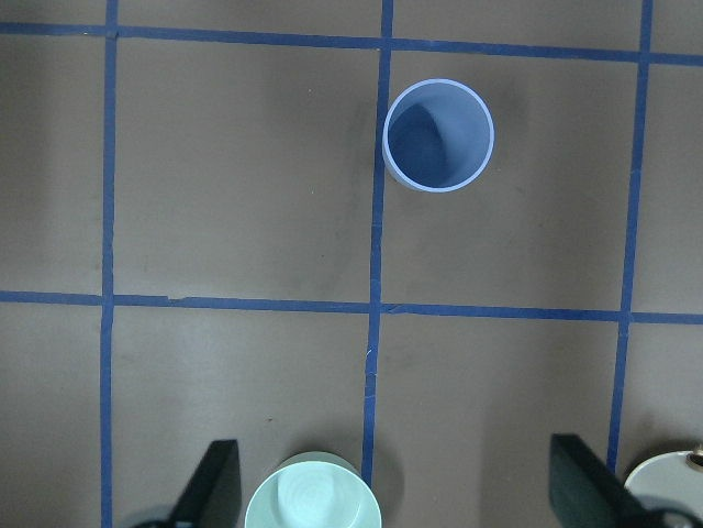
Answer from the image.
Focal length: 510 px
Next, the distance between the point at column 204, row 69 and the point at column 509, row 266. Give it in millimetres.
325
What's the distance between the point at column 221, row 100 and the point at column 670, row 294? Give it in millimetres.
449
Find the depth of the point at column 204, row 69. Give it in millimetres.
450
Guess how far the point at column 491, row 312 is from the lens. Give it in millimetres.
474
